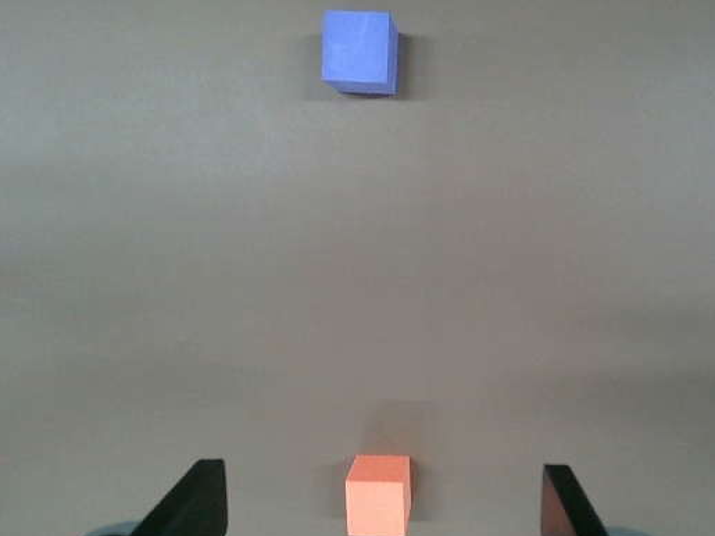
Relative to the gripper, the blue block is on the left.
To be level with the blue block, the gripper must still advance 34 cm.
The TCP, moving up or down in the tool frame to center on the blue block, needs to go 23 cm up.
